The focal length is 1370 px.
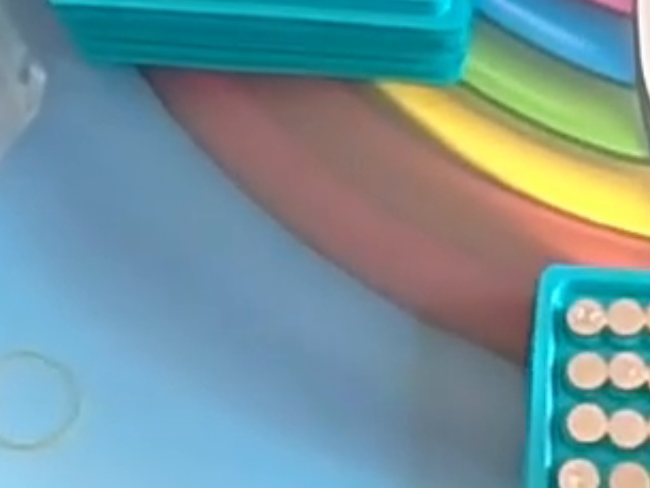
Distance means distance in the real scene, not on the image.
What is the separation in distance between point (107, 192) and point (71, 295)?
35mm

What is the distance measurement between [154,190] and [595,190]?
0.14 meters

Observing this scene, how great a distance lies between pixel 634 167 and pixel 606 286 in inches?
2.13

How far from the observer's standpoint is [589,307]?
0.40 meters

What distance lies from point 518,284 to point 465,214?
0.03 meters

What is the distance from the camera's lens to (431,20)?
17.00 inches

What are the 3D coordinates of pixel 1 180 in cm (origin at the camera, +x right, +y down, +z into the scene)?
(-10.3, -2.1, 45.8)

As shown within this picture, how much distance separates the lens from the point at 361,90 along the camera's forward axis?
46.1cm

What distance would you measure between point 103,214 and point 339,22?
98 mm

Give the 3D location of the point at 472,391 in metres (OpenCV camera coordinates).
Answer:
(0.045, 0.045, 0.420)

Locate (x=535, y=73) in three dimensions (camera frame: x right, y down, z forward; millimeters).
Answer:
(71, -57, 456)

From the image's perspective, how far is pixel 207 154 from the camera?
1.500 ft

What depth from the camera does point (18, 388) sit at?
43.8cm

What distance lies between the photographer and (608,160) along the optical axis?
17.36 inches

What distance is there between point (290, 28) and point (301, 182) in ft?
0.16

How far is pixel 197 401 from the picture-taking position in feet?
1.42

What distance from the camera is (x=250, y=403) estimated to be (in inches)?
17.02

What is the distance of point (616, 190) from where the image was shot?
1.432 ft
